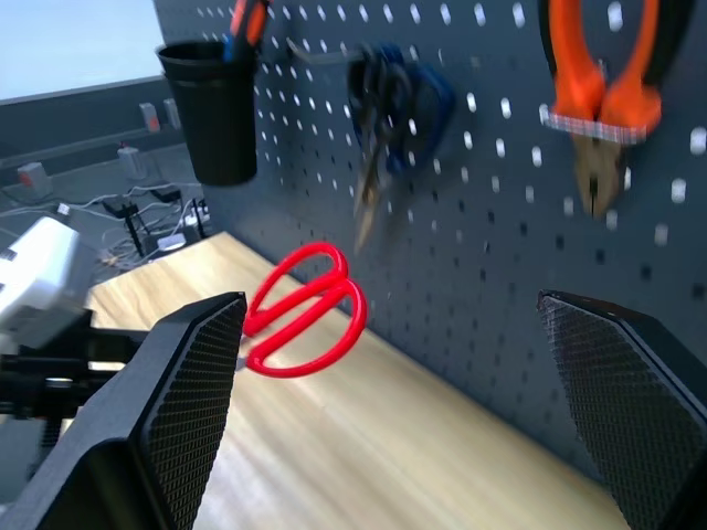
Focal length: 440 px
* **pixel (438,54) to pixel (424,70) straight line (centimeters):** 1.1
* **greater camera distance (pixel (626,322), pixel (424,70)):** pixel (424,70)
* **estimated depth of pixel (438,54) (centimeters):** 25.1
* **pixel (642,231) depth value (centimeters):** 20.7
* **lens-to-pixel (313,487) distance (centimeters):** 33.2
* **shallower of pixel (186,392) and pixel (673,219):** pixel (186,392)
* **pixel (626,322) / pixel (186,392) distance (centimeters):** 7.7
